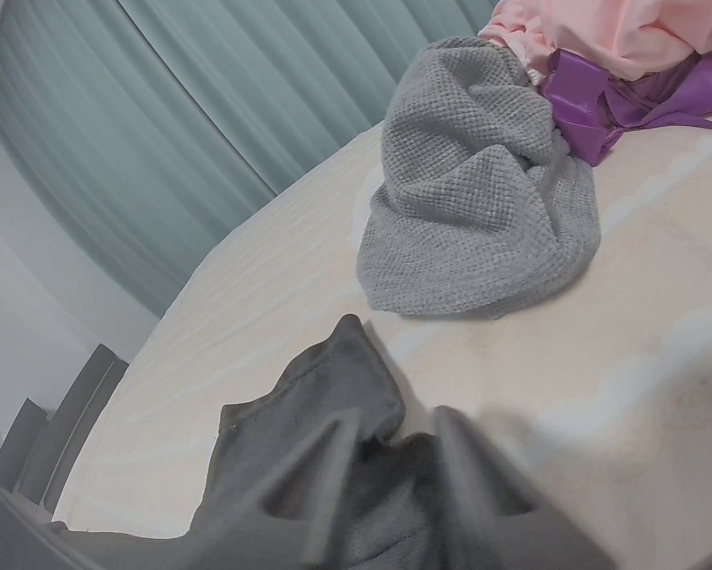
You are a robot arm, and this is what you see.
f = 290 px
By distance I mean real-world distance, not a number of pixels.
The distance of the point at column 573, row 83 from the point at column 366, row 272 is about 18.3cm.
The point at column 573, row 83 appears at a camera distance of 12.8cm.
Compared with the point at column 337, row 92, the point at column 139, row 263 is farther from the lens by 82.9cm.
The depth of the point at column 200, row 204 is 153.8cm.
